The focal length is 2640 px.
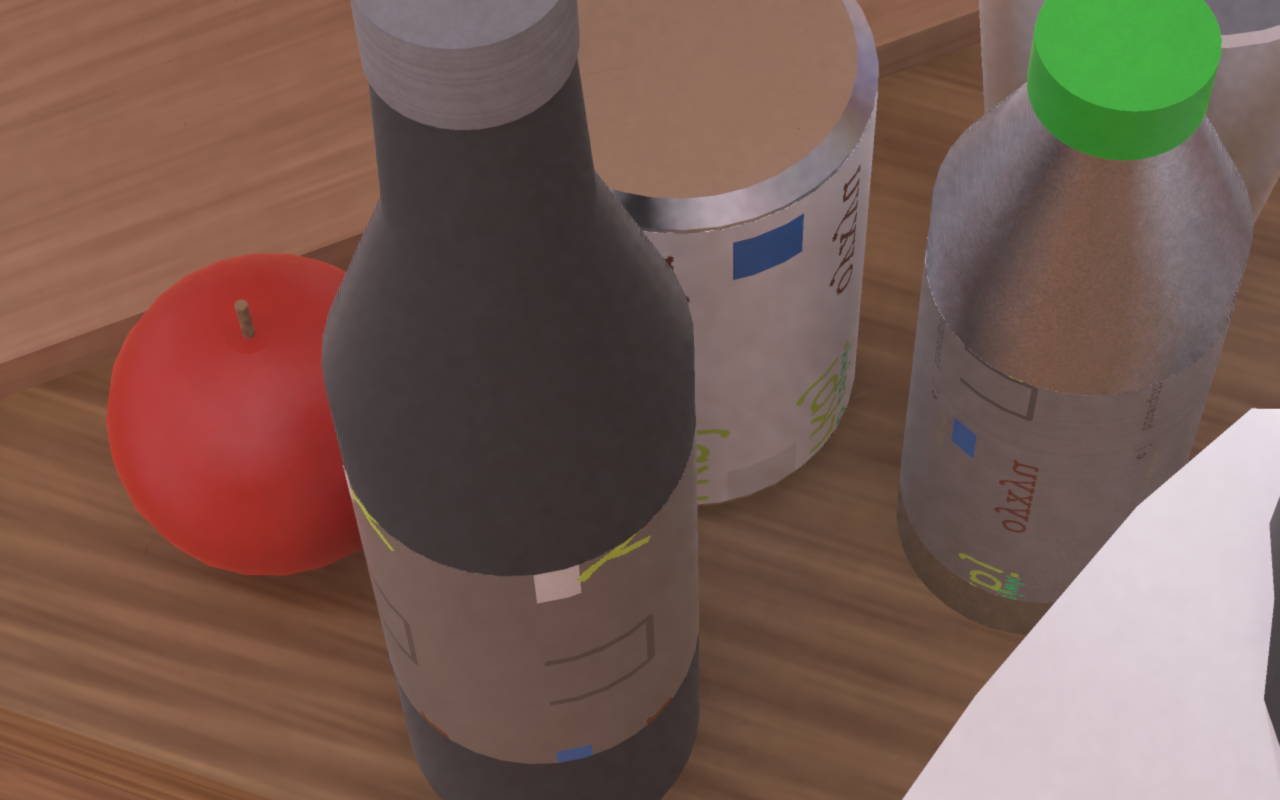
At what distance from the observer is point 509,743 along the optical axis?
1.594 feet

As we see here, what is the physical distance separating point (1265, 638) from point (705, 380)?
13.38 inches

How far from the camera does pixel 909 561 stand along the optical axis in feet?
1.829

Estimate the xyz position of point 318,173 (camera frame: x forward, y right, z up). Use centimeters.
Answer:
(59.9, -7.3, 5.1)

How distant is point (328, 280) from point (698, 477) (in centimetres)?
8.7

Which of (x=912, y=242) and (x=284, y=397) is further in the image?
(x=912, y=242)

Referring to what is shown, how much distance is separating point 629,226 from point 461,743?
13.1 cm

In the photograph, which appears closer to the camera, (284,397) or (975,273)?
(975,273)

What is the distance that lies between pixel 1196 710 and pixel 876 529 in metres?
0.384

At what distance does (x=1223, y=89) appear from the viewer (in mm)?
505

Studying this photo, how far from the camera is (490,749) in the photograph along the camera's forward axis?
490mm

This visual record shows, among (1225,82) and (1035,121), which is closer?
(1035,121)

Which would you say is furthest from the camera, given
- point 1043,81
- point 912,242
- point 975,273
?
point 912,242

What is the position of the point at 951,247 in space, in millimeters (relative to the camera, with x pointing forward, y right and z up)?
(462, 54, 27)

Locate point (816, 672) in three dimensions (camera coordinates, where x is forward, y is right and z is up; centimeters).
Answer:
(54.5, 3.6, -5.6)

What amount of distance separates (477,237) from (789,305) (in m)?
0.143

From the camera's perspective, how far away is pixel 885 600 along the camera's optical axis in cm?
55.3

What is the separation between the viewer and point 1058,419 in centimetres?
47.5

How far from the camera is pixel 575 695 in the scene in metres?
0.469

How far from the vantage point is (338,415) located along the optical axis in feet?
1.369

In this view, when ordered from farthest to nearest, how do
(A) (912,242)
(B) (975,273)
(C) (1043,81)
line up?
1. (A) (912,242)
2. (B) (975,273)
3. (C) (1043,81)

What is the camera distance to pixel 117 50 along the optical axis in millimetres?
619

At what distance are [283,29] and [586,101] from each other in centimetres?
15.8
